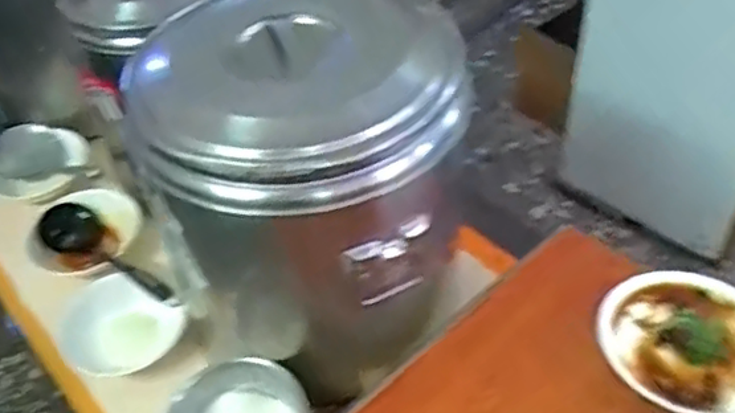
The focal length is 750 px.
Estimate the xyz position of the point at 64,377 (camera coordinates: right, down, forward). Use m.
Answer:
(-0.405, 0.229, 0.989)

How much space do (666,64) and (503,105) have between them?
633 mm

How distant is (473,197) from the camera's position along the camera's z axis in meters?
2.020

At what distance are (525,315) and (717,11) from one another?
1.174 m

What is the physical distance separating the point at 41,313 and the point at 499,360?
0.693 meters

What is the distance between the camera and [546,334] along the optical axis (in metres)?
0.861

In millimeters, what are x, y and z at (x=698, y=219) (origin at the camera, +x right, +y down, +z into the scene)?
(760, 26, 1800)

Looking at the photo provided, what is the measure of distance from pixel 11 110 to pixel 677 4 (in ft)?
4.688

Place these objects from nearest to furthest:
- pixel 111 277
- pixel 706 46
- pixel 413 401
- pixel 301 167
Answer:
pixel 301 167 < pixel 413 401 < pixel 111 277 < pixel 706 46

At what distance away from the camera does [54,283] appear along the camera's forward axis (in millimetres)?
1094

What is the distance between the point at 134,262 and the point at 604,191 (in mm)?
1200

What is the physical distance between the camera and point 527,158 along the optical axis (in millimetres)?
2074

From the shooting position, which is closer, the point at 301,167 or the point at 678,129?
the point at 301,167

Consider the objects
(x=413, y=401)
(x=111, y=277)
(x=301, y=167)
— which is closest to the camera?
(x=301, y=167)

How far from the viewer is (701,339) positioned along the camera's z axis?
80.3cm

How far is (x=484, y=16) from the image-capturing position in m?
2.735

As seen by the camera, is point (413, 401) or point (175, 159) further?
point (413, 401)

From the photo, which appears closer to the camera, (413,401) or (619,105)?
(413,401)

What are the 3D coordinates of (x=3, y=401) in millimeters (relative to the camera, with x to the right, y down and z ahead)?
(-820, 440, 1660)

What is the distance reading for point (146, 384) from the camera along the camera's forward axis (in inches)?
38.08

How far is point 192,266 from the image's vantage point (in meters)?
0.830

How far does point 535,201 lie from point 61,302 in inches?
50.36

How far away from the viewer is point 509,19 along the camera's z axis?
271.7 centimetres
